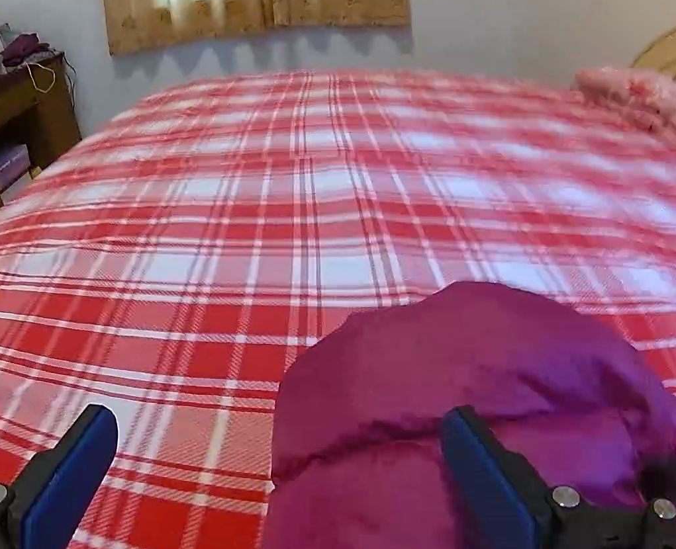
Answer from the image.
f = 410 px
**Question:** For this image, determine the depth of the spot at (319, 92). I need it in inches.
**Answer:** That's 33.9 in.

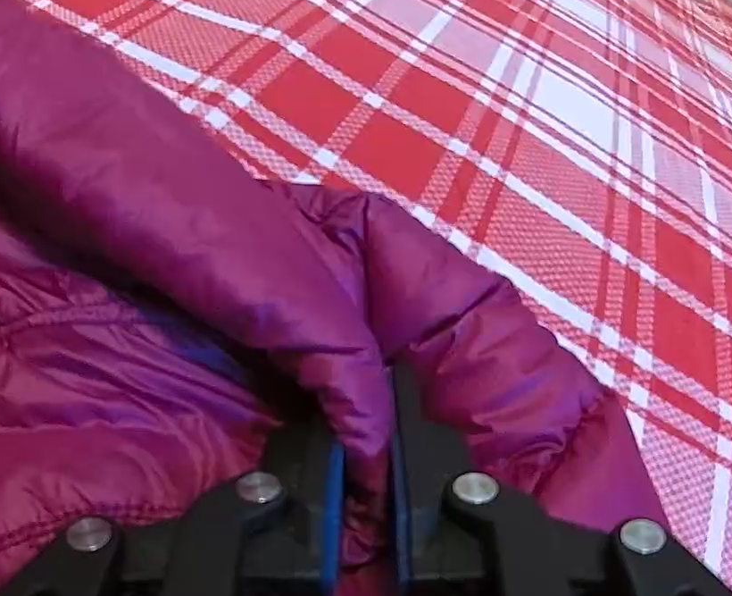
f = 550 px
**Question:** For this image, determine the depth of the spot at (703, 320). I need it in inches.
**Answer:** That's 7.0 in.

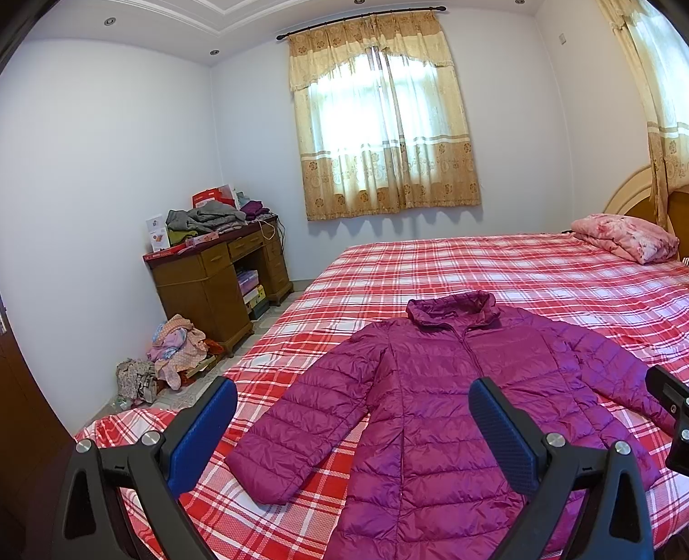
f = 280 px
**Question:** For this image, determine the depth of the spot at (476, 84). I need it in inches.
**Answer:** That's 68.7 in.

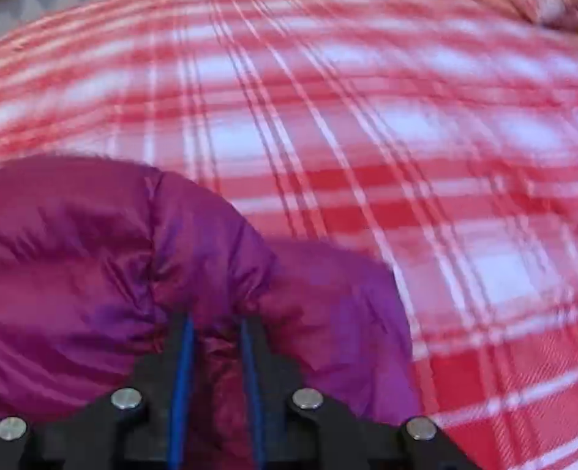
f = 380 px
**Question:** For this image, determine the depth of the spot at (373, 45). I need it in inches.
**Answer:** That's 18.1 in.

